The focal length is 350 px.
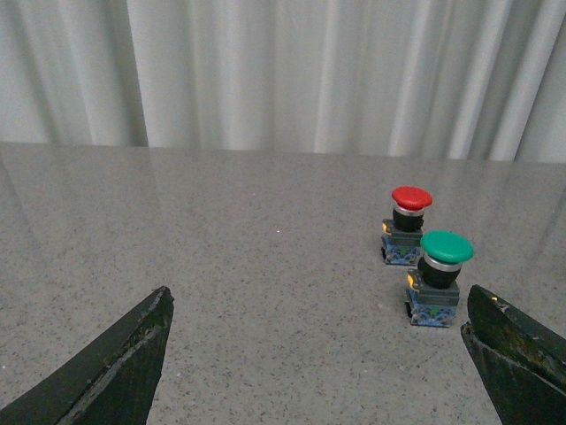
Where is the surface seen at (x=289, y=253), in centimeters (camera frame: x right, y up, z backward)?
(0.7, -3.9, -38.2)

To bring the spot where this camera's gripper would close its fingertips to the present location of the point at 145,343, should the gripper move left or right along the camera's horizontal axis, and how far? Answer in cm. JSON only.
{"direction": "left", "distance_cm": 4.1}

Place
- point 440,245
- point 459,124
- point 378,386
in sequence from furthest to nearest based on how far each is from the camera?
point 459,124
point 440,245
point 378,386

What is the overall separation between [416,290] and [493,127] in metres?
0.527

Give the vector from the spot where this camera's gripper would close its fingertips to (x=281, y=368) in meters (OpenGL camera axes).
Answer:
(-0.010, -0.089, -0.155)

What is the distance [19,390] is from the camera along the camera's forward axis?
0.236 metres

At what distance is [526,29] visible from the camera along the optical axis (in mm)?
575

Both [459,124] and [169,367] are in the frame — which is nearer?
[169,367]

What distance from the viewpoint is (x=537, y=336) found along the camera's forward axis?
0.250 feet

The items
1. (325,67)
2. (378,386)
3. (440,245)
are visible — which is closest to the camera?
(378,386)

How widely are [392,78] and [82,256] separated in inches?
21.58

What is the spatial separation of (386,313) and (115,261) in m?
0.270

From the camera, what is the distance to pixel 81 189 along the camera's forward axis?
1.661ft

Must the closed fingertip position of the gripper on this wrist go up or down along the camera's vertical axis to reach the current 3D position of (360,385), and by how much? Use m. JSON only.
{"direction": "down", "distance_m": 0.097}

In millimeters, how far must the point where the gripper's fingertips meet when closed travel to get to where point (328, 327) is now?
206

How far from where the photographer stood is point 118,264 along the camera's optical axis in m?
0.358

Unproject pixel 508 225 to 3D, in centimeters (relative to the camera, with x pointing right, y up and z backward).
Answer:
(29.1, -1.0, -45.2)

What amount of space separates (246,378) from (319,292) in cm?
11.0

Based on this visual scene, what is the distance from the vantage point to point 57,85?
63.8 centimetres

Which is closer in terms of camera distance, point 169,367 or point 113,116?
point 169,367

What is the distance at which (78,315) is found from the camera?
11.63 inches

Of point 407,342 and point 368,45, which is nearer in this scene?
point 407,342

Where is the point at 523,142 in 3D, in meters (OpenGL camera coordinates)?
(0.458, 0.142, -0.664)

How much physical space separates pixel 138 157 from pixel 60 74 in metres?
0.204

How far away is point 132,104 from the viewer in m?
0.662

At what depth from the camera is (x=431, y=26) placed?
55.5cm

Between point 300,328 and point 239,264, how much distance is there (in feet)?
0.338
